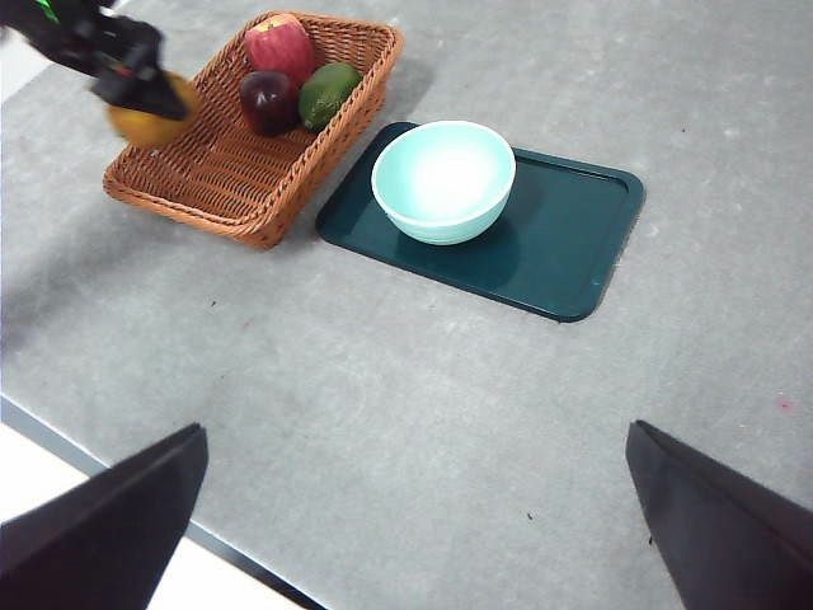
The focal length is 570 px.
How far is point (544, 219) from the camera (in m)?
0.503
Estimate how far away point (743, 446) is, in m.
0.378
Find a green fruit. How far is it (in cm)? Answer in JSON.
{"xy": [323, 94], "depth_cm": 55.6}
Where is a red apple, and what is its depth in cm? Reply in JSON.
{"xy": [277, 43], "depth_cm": 58.5}
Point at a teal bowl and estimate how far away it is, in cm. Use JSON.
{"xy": [441, 178], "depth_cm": 52.1}
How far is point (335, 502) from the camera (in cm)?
39.8
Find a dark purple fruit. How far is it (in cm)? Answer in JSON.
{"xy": [269, 94], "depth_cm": 56.0}
